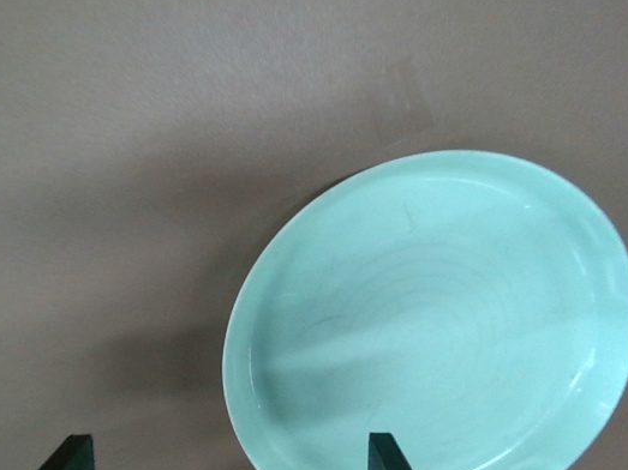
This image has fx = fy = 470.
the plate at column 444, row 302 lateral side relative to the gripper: Right
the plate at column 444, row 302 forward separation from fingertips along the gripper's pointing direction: 5.2 cm
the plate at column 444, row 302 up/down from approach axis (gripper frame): Up by 4.2 cm
